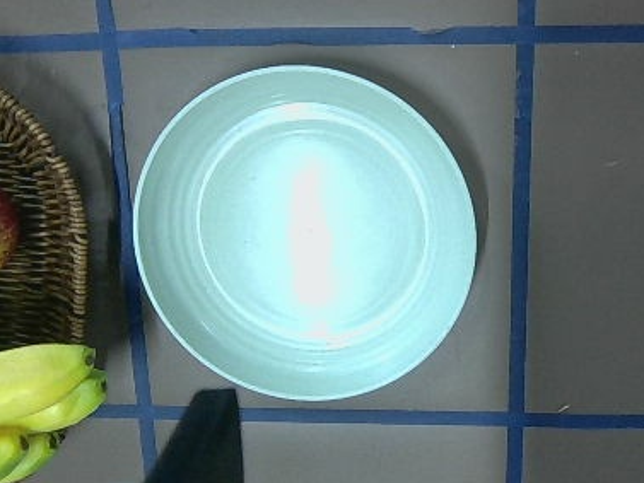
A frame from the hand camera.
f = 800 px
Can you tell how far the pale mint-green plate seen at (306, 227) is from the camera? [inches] 18.7 in
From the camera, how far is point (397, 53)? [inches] 17.5 in
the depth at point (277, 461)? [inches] 21.0 in
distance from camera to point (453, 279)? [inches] 18.0 in
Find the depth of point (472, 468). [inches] 20.1 in
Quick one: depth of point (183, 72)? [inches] 18.5 in
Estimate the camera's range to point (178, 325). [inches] 19.2 in
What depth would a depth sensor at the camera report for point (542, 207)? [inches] 17.9 in
